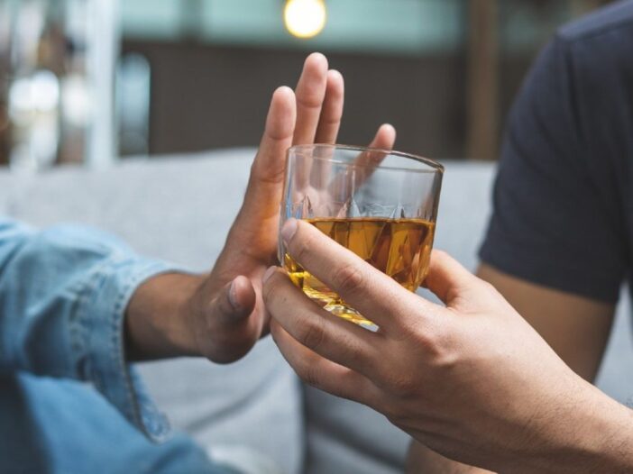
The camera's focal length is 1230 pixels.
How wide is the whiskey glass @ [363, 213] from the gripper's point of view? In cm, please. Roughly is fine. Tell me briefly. Probably around 8 cm.
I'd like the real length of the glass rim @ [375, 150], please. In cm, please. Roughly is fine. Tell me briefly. Maybe 8 cm.
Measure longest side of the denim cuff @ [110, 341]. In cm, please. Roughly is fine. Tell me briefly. It's about 12 cm long.
